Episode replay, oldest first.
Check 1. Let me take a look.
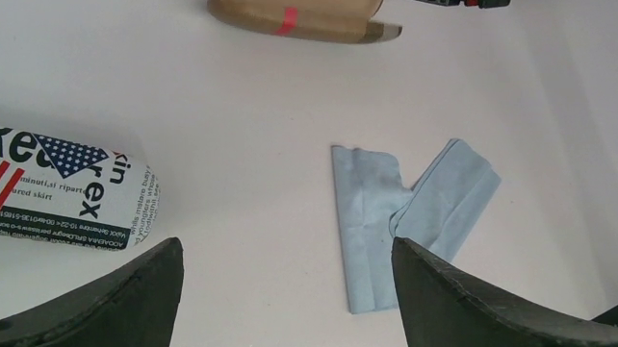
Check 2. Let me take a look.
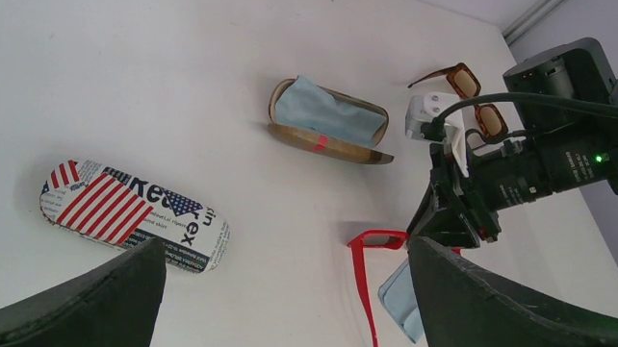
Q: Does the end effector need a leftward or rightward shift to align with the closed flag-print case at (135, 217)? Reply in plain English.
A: To bring the tool in line with the closed flag-print case at (135, 217), nudge it left.
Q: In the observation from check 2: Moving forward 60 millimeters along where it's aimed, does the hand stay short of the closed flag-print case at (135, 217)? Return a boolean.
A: true
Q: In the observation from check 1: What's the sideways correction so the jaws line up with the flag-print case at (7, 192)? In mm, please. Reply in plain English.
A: The side-to-side move that centers the gripper on the flag-print case at (7, 192) is 153 millimeters to the left.
